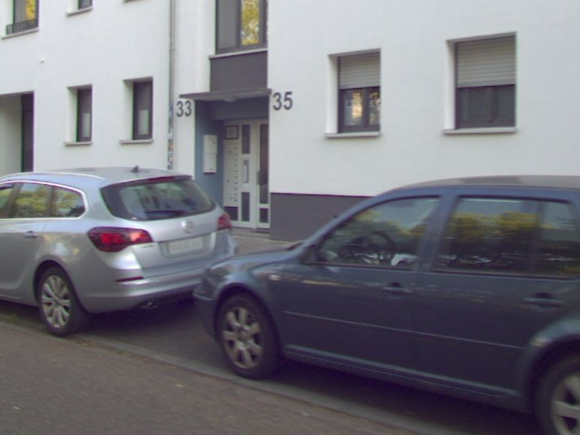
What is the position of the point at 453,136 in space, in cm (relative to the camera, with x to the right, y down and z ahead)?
(229, -112, 990)

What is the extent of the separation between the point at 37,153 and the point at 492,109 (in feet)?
37.0

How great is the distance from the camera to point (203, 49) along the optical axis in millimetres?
13291

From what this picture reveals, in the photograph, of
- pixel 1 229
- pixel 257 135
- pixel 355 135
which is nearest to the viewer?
pixel 1 229

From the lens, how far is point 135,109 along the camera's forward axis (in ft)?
48.9

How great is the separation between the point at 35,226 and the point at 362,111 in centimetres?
599

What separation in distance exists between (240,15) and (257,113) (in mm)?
1951

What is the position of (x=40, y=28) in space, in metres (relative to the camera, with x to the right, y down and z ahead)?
(-5.96, -4.38, 16.53)

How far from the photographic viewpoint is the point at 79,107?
53.3ft

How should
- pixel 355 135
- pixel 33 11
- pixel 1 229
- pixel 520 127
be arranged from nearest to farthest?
pixel 1 229 < pixel 520 127 < pixel 355 135 < pixel 33 11

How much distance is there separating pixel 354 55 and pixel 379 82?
0.63 meters

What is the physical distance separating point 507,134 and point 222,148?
6.11 metres

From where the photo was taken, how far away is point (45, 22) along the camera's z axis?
648 inches

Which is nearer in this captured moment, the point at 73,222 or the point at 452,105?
the point at 73,222

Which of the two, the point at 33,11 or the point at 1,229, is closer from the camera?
the point at 1,229

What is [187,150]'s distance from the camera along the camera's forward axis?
44.0 feet

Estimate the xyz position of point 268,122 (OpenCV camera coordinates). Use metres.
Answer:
(-0.40, -1.73, 13.09)

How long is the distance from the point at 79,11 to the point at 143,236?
1144 centimetres

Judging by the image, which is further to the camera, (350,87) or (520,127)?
(350,87)

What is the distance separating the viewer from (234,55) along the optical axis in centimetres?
1298

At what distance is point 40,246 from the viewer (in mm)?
6613

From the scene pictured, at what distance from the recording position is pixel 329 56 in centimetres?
1128

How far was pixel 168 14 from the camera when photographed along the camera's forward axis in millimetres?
13642
